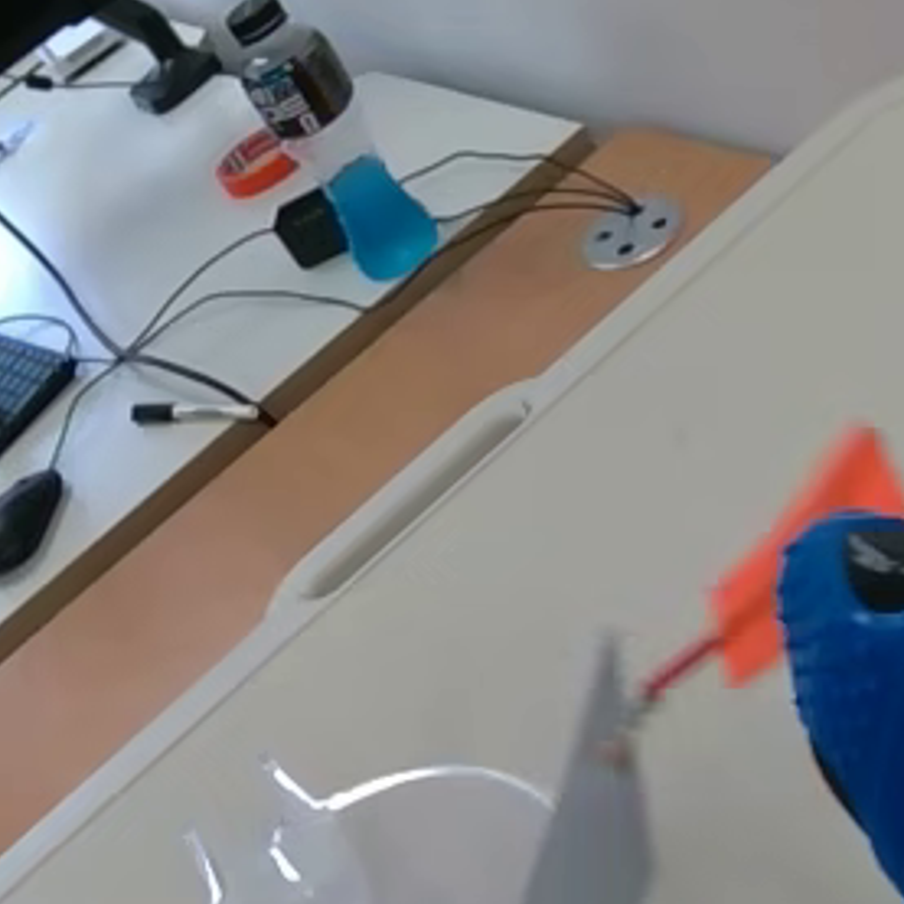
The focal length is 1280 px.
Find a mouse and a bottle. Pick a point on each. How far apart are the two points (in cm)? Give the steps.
Mouse: pixel (17, 517), depth ~ 97.5 cm
Bottle: pixel (301, 89), depth ~ 89.2 cm
Offset across the image ~ 37.6 cm
Depth offset = 97.5 - 89.2 = 8.3 cm
Distance = sqrt(offset across the image**2 + depth offset**2) = sqrt(37.6**2 + 8.3**2) = 38.5 cm
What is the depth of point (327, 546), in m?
0.471
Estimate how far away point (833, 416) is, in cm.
40.0
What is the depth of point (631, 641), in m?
0.376
